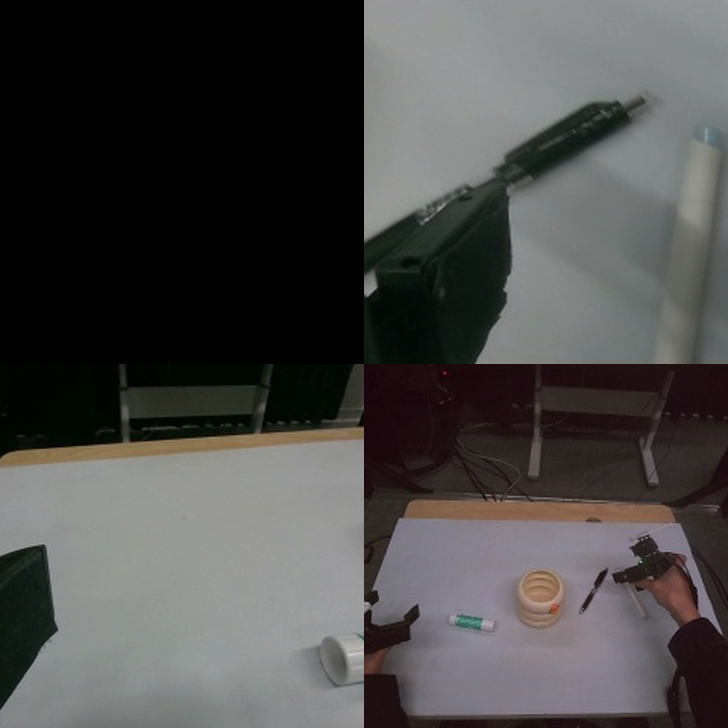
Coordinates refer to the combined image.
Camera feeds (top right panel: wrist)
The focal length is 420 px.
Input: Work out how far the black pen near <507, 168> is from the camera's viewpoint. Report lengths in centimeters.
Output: 16.0 cm
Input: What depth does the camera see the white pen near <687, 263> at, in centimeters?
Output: 14.1 cm
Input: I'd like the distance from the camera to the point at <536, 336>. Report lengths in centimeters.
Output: 15.2 cm
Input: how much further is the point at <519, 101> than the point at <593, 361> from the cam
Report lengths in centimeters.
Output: 2.9 cm
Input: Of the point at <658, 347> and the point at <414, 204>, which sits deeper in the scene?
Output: The point at <414, 204>
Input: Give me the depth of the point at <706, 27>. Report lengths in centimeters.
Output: 16.1 cm
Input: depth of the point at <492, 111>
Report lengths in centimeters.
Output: 17.5 cm
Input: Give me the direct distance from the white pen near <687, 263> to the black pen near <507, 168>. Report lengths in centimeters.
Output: 7.4 cm
